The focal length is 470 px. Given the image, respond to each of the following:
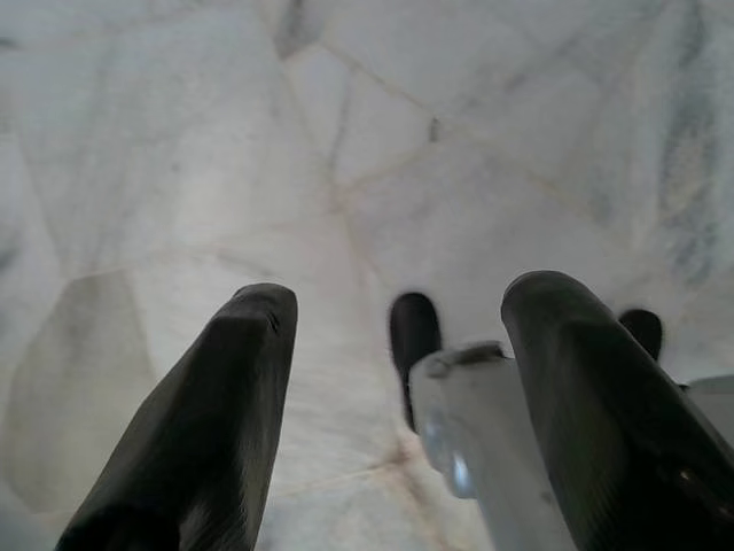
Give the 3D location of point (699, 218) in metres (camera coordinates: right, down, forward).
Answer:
(0.452, -0.078, 0.631)

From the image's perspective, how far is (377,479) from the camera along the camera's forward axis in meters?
0.656

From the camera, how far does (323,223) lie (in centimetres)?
63.6

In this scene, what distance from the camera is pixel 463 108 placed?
0.627m

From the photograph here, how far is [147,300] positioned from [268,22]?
1.361 feet

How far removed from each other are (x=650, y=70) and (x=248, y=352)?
0.742 meters

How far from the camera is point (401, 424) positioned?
2.138 feet

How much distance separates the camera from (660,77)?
0.625 m

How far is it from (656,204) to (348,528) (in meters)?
0.623

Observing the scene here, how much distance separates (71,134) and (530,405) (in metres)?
0.740

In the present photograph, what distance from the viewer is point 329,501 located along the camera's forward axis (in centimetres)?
65.7

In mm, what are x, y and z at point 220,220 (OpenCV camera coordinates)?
(-203, -75, 639)

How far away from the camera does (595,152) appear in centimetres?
62.8

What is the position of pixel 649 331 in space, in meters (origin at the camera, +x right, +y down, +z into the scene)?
(0.375, 0.074, 0.616)

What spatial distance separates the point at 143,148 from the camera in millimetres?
638

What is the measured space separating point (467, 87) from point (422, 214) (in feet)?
0.591

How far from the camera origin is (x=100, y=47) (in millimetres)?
630

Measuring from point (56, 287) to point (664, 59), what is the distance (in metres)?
0.894
